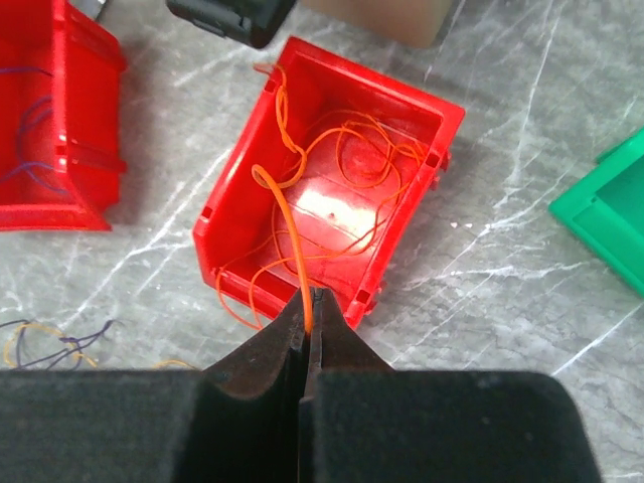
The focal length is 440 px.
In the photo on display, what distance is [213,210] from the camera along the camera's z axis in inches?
11.00

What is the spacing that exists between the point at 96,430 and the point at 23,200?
0.446 m

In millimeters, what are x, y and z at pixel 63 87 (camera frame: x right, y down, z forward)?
(-182, -109, 308)

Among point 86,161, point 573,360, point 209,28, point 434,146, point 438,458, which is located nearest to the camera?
point 438,458

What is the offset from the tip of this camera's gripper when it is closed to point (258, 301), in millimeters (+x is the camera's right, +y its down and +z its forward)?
(-43, 24, 162)

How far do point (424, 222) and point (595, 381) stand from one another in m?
0.162

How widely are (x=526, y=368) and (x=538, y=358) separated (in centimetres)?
1.1

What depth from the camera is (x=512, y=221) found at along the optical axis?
1.025 feet

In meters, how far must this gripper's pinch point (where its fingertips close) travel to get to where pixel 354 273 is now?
0.187

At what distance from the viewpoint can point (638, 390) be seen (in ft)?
0.955

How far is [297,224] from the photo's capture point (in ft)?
1.134

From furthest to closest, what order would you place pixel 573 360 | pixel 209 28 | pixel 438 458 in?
pixel 573 360, pixel 209 28, pixel 438 458

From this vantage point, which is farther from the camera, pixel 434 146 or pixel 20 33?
pixel 20 33

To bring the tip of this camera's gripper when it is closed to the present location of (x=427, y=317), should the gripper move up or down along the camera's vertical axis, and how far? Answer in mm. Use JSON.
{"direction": "down", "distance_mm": 39}

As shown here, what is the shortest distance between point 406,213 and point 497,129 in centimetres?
12.0

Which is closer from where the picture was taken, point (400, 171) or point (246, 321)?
point (400, 171)

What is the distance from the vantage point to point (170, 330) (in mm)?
372

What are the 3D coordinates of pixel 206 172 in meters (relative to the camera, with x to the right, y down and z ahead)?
(-0.097, -0.058, 0.368)

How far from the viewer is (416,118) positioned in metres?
0.279

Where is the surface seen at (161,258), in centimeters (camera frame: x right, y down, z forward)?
(-13.7, 1.4, 37.6)

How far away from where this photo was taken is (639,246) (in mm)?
255

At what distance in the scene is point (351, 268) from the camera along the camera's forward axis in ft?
1.098

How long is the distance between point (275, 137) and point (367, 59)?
0.106m

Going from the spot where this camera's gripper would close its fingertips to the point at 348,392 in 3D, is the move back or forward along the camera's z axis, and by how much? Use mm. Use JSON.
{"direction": "back", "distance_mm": 117}

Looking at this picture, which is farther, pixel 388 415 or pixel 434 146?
pixel 434 146

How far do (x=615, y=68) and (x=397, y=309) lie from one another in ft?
0.755

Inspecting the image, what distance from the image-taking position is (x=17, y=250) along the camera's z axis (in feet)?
1.348
